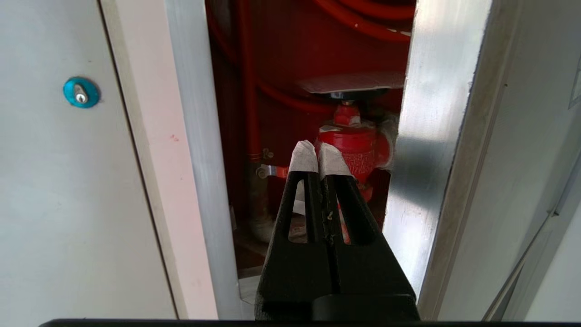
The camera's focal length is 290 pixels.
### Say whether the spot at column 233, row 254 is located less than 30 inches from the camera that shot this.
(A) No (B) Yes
(B) Yes

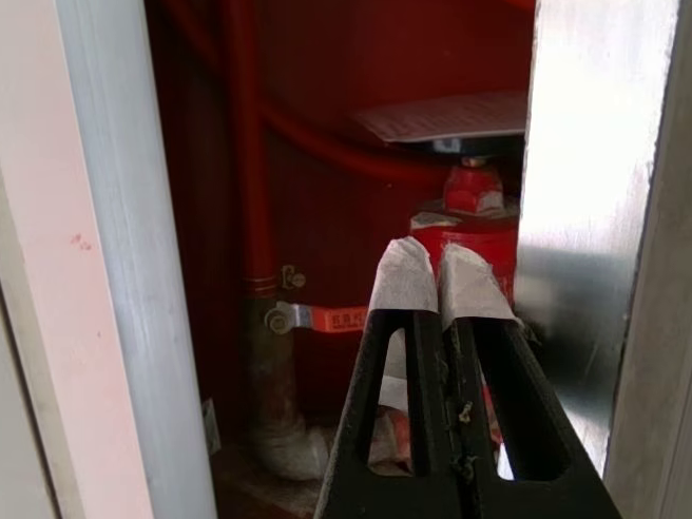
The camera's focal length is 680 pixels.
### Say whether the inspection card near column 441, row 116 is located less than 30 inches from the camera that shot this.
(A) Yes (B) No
(A) Yes

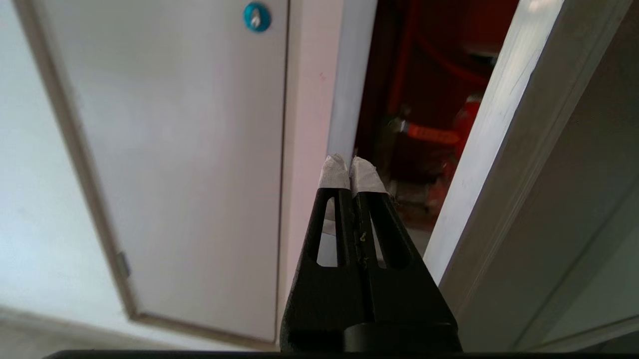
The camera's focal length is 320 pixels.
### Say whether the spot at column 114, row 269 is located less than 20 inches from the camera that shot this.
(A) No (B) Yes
(A) No

